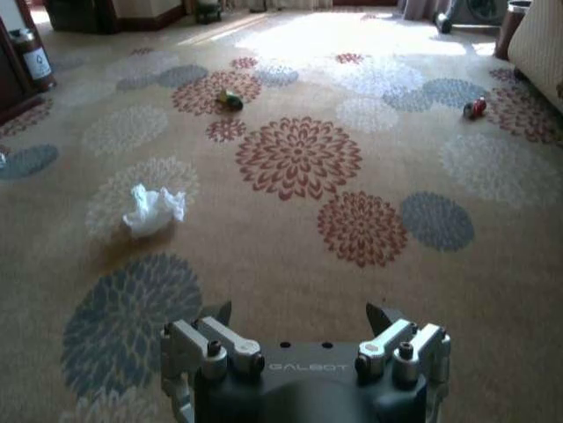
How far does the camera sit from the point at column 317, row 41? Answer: Roughly 249.5 cm.
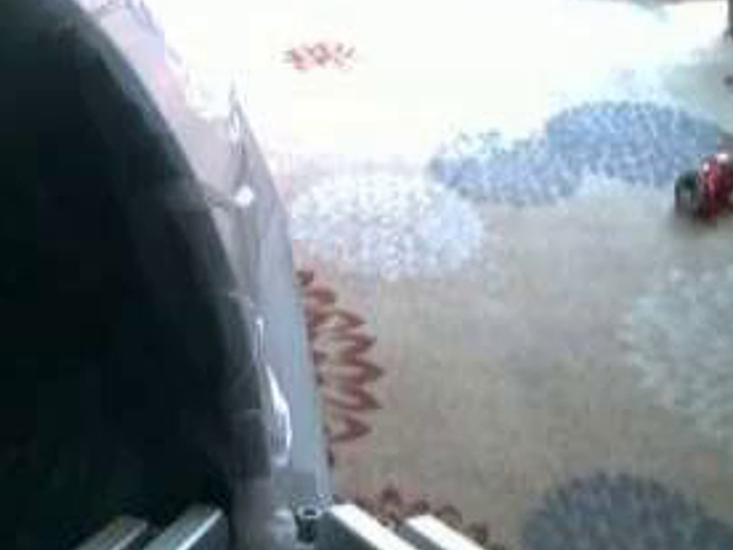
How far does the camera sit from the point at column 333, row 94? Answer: Roughly 201.8 cm.
